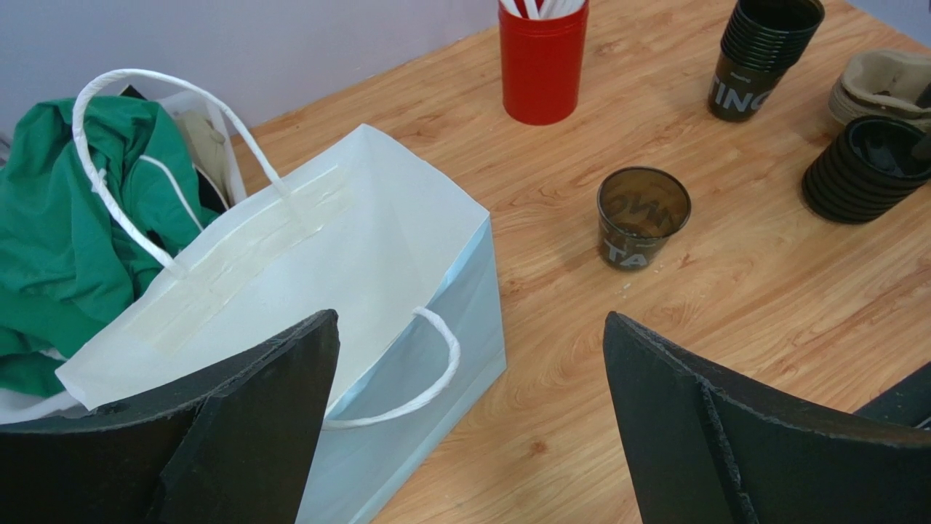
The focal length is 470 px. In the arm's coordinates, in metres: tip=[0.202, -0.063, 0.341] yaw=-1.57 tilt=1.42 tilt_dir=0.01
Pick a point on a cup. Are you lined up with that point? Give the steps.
Cup: at (644, 202)
Going straight down, the gripper lands at: (508, 473)
Gap right in the picture ≈ 0.158 m
Gap up in the picture ≈ 0.264 m
Picture right, in the arm's axes = (cos(yaw), sin(yaw)) = (cos(-1.57), sin(-1.57)) = (0.001, -1.000)
Picture up, in the arm's axes = (-sin(yaw), cos(yaw)) = (1.000, 0.001)
Move = gap right × picture right + gap up × picture up = 0.158 × (0.001, -1.000) + 0.264 × (1.000, 0.001) = (0.264, -0.158) m
New position = tip + move = (0.202, -0.063) + (0.264, -0.158) = (0.466, -0.221) m
Distance to move = √(0.264² + (-0.158)²) = 0.308 m
Lined up (within 0.02 m)? 0.308 ≥ 0.02, so no
